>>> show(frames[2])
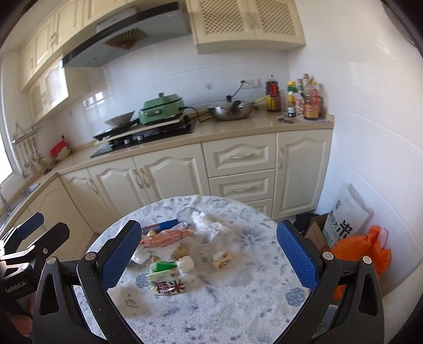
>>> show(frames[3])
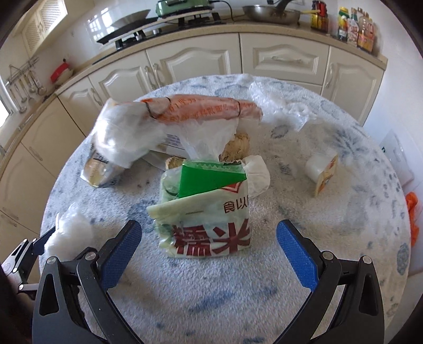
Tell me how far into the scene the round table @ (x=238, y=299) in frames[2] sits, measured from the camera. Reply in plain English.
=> 226 mm.
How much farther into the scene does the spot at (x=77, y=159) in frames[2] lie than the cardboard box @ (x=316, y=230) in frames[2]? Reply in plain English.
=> Close to 184 mm.
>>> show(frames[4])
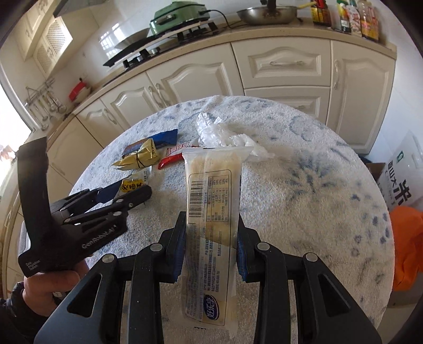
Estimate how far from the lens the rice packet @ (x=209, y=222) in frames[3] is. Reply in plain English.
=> I'd say 103 mm.
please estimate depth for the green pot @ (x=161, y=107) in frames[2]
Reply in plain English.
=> About 817 mm.
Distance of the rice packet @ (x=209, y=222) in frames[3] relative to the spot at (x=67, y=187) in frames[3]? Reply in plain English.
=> I get 244 mm.
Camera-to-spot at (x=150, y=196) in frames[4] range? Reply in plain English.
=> About 186 mm.
